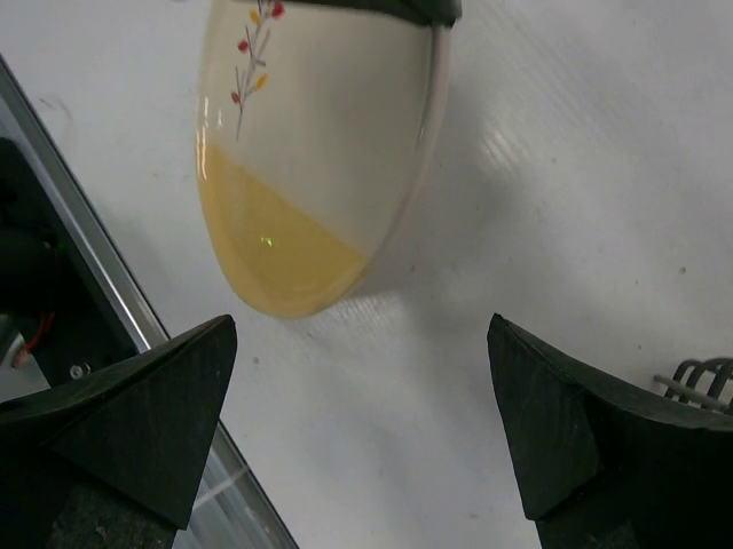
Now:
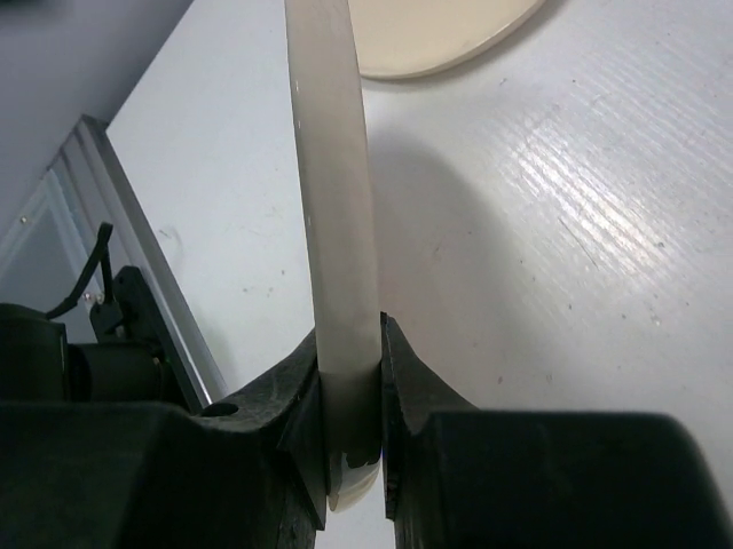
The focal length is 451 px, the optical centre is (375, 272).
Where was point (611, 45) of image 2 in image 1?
out of view
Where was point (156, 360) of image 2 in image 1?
[47, 244]
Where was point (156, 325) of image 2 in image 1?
[44, 208]
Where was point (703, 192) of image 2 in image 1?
[590, 120]
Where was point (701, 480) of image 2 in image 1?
on the gripper
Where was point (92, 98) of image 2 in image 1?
out of view
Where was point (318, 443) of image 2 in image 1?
on the gripper
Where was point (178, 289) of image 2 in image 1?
[68, 170]
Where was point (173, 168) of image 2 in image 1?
[54, 25]
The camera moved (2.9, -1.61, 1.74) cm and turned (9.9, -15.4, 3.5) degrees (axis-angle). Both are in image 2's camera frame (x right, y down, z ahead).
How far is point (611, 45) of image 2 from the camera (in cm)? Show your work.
Match in image 1: out of view, so can't triangulate
Estimated depth ≈ 22.3 cm
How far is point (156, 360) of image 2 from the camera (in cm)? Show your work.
Match in image 1: (47, 244)
Lens distortion: small
With the camera's turn undone = (47, 244) rotated by (-9.9, 15.4, -3.5) degrees = (205, 335)
Disparity in x = 205 - 156 = 49 px
Pixels from centre = 205 - 375 = -170 px
Depth = (focal length * move right - pixels from centre * move ahead) / disparity = (451 * 2.9 - (-170) * 1.74) / 49 = (1307.9 - (-295.8)) / 49 = 1603.7 / 49 = 32.7 cm
